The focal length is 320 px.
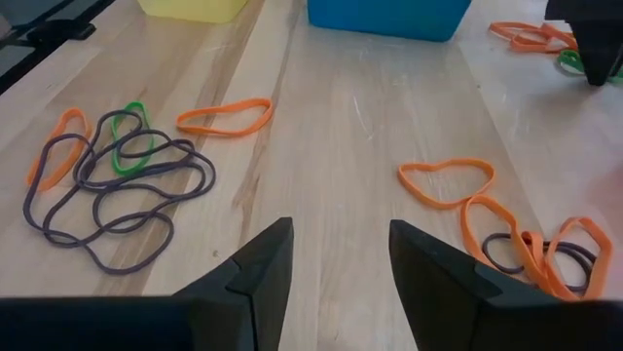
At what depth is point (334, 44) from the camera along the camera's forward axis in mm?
344

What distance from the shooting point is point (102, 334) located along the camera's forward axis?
0.116ft

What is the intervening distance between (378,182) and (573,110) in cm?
21.4

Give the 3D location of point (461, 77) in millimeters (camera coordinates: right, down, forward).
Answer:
(148, -99, 313)

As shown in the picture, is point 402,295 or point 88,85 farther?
point 88,85

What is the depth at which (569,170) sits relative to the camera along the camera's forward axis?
23.8 cm

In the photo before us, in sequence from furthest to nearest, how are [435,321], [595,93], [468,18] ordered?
[468,18] → [595,93] → [435,321]

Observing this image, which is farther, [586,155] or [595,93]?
[595,93]

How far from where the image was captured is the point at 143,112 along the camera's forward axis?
25.7 cm

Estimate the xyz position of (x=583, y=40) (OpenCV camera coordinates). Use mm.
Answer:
(255, -128, 295)

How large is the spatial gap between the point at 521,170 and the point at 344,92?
15.6 centimetres

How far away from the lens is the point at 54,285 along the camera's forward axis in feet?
0.542

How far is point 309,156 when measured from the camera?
23.4 centimetres

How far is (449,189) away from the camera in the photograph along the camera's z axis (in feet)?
0.721

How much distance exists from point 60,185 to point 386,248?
0.214 m

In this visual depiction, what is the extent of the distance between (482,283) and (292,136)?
0.645ft

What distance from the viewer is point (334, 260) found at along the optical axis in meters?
0.182

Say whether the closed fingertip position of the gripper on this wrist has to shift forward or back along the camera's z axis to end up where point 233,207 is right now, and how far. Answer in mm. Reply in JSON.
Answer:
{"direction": "forward", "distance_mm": 94}

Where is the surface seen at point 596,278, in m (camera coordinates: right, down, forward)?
(0.162, 0.058, 0.179)

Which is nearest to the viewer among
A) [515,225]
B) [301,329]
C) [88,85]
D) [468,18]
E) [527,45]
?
[301,329]

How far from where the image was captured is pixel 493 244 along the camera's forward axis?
19.3 cm

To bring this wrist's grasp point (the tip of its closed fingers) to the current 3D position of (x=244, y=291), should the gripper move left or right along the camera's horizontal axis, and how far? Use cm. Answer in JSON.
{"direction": "left", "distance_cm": 2.3}

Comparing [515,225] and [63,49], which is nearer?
[515,225]

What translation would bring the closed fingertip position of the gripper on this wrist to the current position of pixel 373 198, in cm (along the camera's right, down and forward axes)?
(3.0, -0.4, 10.3)

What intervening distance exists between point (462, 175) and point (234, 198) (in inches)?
6.42

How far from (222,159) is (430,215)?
0.149 meters

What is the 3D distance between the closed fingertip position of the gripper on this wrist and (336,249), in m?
0.082
